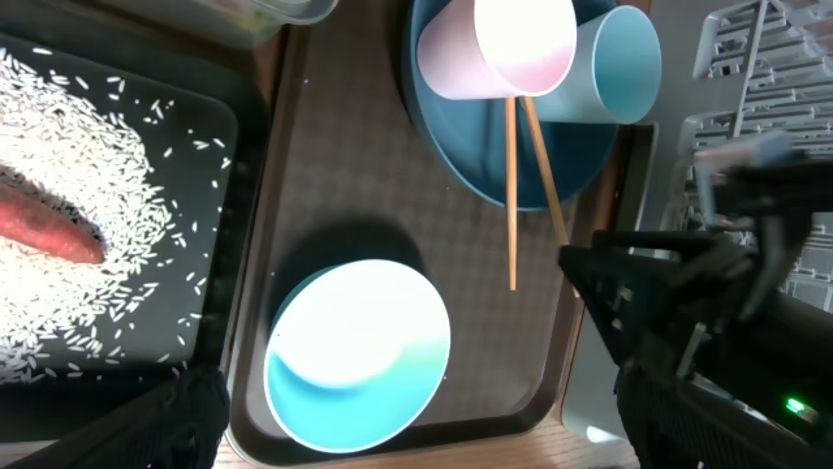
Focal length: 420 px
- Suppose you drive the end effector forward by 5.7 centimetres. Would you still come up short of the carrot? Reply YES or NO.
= YES
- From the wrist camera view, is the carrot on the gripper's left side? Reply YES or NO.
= YES
